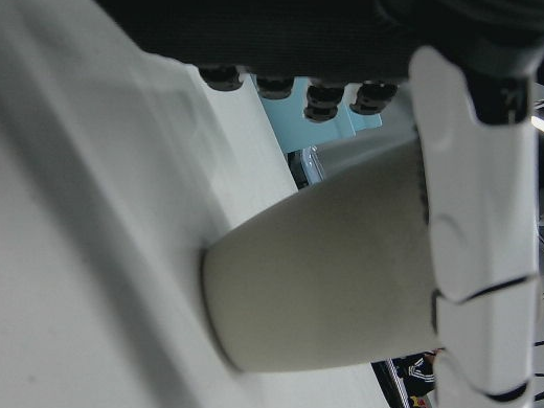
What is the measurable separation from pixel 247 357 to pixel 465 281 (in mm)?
113

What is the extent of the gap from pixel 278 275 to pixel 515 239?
0.096 metres

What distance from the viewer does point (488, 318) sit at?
0.082 m

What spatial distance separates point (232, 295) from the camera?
0.174m

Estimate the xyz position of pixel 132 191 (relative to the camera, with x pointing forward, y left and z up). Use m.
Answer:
(0.154, 0.044, 0.004)

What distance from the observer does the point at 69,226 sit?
116 millimetres

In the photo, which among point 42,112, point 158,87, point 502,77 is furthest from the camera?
point 158,87

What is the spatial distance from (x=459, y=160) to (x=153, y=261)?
10.4 cm

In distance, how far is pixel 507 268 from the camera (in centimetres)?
8.0

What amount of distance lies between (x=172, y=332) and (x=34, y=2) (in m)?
0.103

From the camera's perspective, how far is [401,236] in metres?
0.150

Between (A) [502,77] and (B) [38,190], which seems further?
(B) [38,190]

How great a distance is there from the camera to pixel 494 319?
0.082 meters

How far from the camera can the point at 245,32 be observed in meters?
0.089

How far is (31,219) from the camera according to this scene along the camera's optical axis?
0.104 m

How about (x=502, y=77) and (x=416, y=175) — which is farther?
(x=416, y=175)

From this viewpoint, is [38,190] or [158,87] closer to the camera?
[38,190]

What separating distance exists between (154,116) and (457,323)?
147mm

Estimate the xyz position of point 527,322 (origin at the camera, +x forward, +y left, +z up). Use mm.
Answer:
(84, -44, -21)

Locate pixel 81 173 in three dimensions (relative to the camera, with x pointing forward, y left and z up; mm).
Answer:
(129, 51, 8)

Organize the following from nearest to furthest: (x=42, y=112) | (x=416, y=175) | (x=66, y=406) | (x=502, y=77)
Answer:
1. (x=502, y=77)
2. (x=66, y=406)
3. (x=42, y=112)
4. (x=416, y=175)

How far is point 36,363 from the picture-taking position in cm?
9.1

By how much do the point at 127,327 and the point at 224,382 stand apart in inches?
2.42
